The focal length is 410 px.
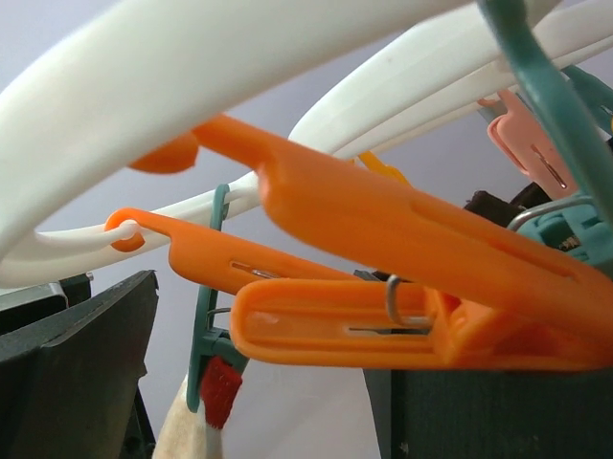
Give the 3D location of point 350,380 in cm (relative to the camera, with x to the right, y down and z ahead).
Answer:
(6.5, 23.2, 64.2)

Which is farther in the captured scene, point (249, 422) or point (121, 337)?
point (249, 422)

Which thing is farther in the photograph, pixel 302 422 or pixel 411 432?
pixel 302 422

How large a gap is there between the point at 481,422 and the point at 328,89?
0.551 metres

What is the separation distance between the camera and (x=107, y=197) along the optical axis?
561mm

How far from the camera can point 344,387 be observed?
0.643 meters

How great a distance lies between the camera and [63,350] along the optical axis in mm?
81

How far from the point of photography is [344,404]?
0.648 m

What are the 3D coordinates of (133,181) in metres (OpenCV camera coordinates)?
(-0.245, -0.068, 0.561)

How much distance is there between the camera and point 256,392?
0.630 meters

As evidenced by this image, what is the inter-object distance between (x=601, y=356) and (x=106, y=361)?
0.346 ft

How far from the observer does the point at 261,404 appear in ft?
2.083

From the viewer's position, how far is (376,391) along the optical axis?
0.121 meters

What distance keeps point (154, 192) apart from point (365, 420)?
47.5cm

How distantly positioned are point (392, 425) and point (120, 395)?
2.95 inches

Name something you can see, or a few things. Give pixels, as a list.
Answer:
- teal peg (205, 326)
- orange peg (402, 326)

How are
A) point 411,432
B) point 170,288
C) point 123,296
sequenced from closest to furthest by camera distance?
point 411,432 → point 123,296 → point 170,288

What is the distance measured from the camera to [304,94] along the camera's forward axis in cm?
56.7
